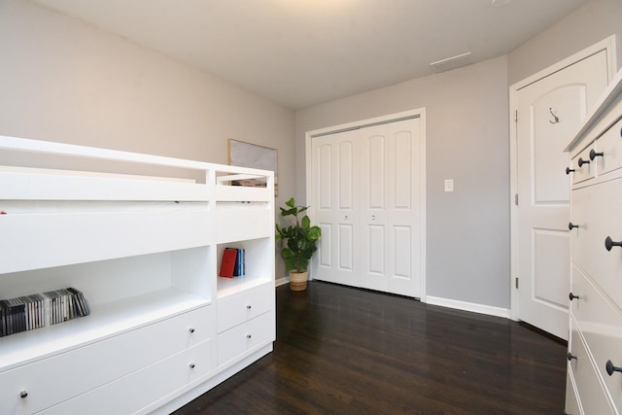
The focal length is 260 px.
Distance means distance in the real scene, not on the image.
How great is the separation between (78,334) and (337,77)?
282 centimetres

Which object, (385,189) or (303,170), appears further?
(303,170)

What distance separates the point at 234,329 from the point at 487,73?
3.00m

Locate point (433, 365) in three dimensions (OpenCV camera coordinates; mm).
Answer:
(785, 1011, 1688)

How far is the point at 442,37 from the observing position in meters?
2.09

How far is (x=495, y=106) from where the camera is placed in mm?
2408

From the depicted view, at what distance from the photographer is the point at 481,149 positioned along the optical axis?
2.48 meters

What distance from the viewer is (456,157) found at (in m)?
2.61

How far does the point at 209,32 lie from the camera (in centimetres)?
201

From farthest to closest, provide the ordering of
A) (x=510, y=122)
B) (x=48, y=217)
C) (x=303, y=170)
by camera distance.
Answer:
(x=303, y=170) → (x=510, y=122) → (x=48, y=217)

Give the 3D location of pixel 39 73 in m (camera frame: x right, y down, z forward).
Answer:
(-1.73, -0.85, 1.68)

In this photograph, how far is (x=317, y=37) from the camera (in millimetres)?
2088

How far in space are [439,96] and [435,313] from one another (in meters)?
2.14

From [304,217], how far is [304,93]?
58.8 inches

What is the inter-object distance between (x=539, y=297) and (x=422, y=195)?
4.17 ft

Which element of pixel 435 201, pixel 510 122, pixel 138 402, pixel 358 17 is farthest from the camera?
pixel 435 201

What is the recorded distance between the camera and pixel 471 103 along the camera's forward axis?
8.25 feet

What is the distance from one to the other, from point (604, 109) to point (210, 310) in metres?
1.80

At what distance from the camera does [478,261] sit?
251cm

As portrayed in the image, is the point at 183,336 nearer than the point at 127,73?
Yes

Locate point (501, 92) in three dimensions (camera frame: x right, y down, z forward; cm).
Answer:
(171, -103, 238)

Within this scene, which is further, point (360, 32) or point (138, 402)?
point (360, 32)

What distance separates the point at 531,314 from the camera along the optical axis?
219 cm
